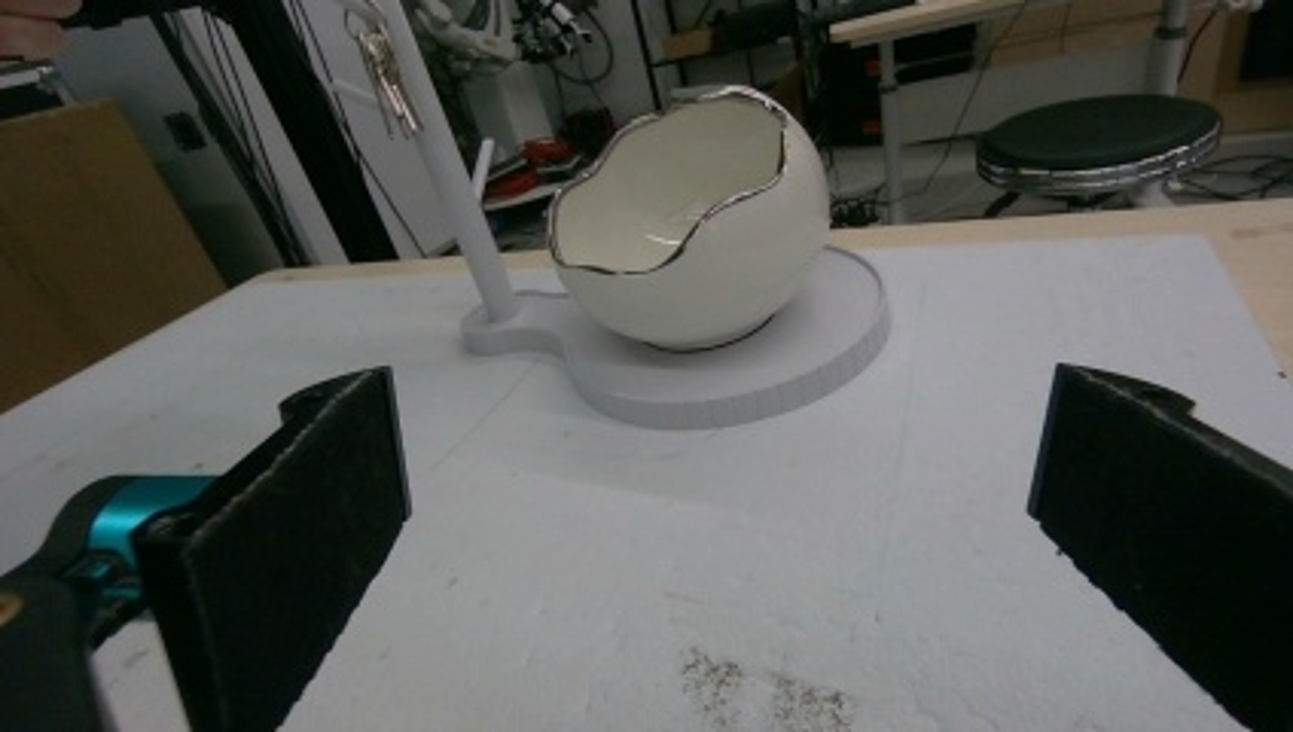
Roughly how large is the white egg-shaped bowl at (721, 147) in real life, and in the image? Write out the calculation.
Physical span ≈ 12.3 cm
Edges: (597, 323), (798, 122)
Span in the image = √((798 − 597)² + (323 − 122)²) = 284 px
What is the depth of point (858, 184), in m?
2.11
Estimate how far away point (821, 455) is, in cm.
25.4
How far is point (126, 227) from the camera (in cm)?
145.3
